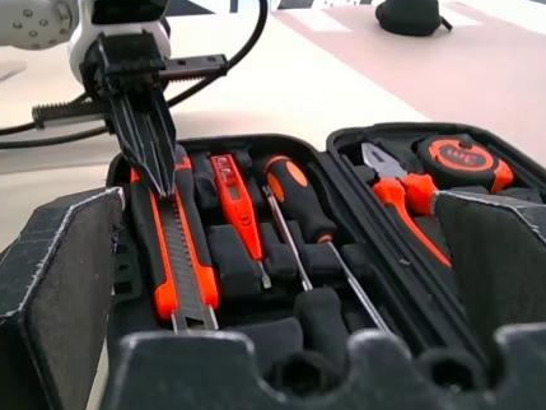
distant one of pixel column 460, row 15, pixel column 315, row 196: pixel column 460, row 15
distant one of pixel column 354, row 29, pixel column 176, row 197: pixel column 354, row 29
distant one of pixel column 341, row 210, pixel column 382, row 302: pixel column 341, row 210
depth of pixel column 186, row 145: 33 centimetres
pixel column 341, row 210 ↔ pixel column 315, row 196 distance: 2 centimetres
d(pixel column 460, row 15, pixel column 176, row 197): 70 centimetres
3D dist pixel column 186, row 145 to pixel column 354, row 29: 46 centimetres
